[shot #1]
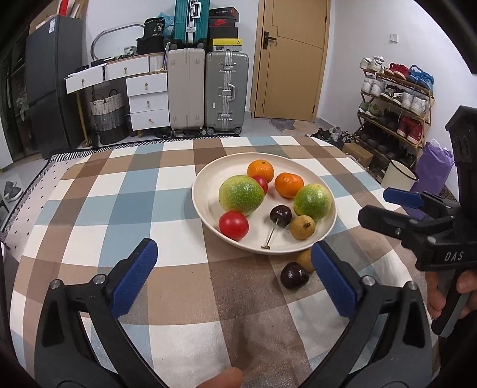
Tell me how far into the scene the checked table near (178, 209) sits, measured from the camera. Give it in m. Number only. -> 0.237
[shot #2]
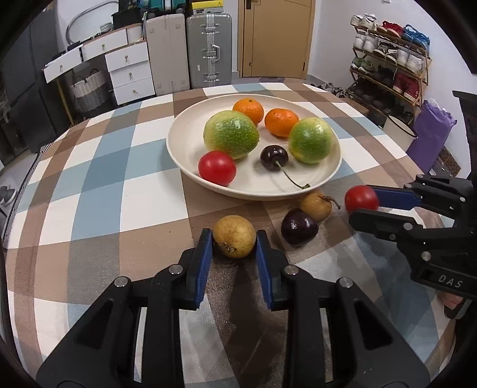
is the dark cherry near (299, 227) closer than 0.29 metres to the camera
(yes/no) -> yes
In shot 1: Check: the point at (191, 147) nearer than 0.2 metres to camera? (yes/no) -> no
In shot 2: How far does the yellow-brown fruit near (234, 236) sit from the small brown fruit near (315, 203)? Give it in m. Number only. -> 0.068
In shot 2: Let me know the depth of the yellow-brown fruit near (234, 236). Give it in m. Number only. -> 0.108
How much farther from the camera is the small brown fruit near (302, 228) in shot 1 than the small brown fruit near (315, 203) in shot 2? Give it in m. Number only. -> 0.059
